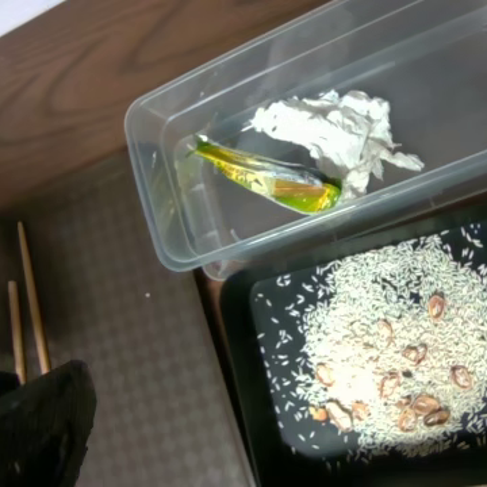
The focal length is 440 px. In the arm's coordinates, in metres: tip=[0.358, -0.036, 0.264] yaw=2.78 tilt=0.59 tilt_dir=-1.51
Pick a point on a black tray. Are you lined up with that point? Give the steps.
Black tray: at (288, 461)
Where the gripper would land: (393, 318)
Offset right in the image ≈ -0.087 m
Offset up in the image ≈ -0.123 m
Image right, in the arm's axes = (cos(yaw), sin(yaw)) = (cos(2.78), sin(2.78)) = (-0.935, 0.354)
Image up, in the arm's axes = (-sin(yaw), cos(yaw)) = (-0.354, -0.935)
Move = offset right * image right + offset up * image up = -0.087 * (-0.935, 0.354) + (-0.123) * (-0.354, -0.935) = (0.125, 0.084) m
Goal = tip + move = (0.358, -0.036) + (0.125, 0.084) = (0.483, 0.048) m
Distance to move = sqrt(0.125^2 + 0.084^2) = 0.151 m
Lined up (within 0.02 m)? 0.151 >= 0.02, so no
